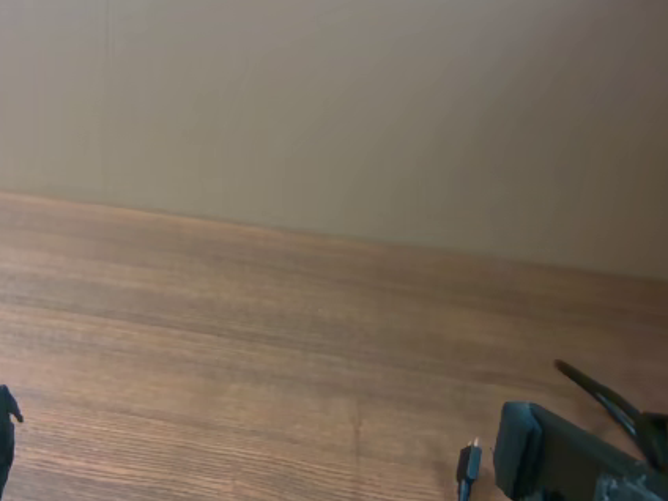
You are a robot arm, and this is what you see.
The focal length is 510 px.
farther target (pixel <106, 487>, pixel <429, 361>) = Pixel <429, 361>
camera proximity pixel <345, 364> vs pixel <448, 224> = Pixel <345, 364>
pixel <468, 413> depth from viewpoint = 39.8 centimetres
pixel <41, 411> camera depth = 31.0 centimetres
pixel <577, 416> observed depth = 42.1 centimetres
